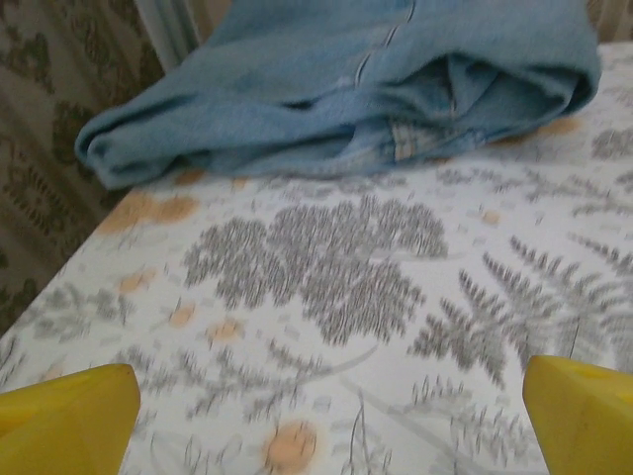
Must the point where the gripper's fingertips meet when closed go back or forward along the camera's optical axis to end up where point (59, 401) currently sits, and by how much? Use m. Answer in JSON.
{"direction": "back", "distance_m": 0.020}

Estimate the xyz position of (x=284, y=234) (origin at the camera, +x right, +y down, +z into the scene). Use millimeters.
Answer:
(-22, -3, 239)

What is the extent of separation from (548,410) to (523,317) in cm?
10.0

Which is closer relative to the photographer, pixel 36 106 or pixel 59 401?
pixel 59 401

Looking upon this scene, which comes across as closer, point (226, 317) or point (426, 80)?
point (226, 317)

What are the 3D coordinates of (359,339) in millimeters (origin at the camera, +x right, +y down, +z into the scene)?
(18, 47, 179)

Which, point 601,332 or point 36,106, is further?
point 36,106

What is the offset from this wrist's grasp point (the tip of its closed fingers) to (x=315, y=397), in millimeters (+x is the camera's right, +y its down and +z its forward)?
(-4, 33, 69)

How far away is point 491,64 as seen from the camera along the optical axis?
0.716 ft

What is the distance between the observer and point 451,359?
16.5 cm

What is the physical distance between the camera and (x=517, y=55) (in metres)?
0.202

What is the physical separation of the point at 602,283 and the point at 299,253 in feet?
0.501

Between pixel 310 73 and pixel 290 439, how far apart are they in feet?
0.792

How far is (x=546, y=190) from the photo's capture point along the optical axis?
230 mm

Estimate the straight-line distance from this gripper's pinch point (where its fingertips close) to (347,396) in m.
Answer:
0.075

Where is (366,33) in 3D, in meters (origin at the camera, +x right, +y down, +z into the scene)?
(0.035, -0.156, 0.291)

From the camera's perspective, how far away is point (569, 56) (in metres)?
0.197

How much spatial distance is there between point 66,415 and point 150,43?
45.6cm

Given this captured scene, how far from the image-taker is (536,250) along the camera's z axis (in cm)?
19.9

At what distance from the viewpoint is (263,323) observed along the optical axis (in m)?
0.194

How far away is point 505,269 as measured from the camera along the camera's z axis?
194 mm

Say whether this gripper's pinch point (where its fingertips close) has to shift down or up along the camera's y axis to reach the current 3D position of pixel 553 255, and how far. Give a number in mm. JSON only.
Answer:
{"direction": "up", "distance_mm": 25}

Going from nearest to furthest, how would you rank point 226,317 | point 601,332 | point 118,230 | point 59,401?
point 59,401 → point 601,332 → point 226,317 → point 118,230

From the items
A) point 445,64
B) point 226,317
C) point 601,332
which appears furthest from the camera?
point 445,64

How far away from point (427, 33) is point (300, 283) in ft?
0.545

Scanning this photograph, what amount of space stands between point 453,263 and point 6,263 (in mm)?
314

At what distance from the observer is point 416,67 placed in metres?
0.220
